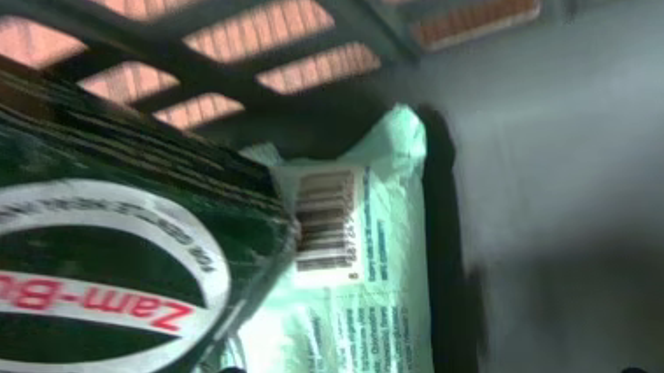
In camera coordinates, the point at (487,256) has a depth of 0.132 m.
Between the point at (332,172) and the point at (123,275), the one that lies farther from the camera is the point at (332,172).
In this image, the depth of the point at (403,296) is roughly 0.125 m.
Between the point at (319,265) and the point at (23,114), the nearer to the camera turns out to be the point at (23,114).
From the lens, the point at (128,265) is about 0.108 m away.
